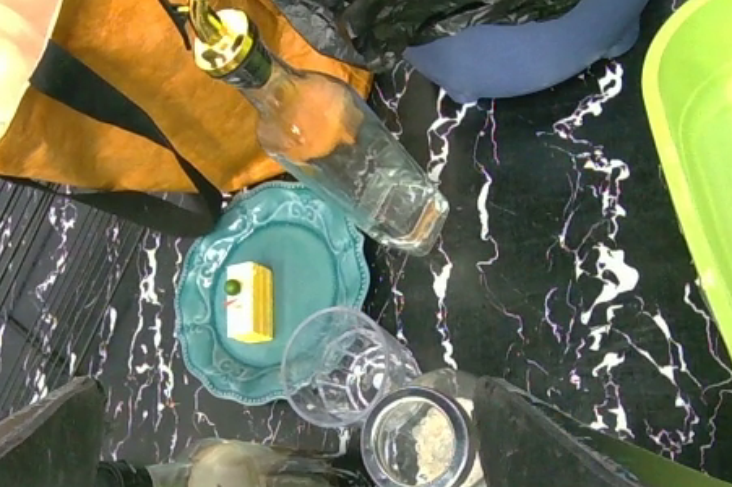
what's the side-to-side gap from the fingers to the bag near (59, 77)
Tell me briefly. Something like 0.154 m to the left.
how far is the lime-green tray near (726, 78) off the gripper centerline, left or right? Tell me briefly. That's 0.287 m to the right.
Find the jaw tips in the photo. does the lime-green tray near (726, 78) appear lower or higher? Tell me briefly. In the photo, the lime-green tray near (726, 78) appears higher than the jaw tips.
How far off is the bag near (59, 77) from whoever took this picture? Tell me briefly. 0.416 m or so.
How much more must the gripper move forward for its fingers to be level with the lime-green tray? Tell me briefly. Close to 0.306 m.
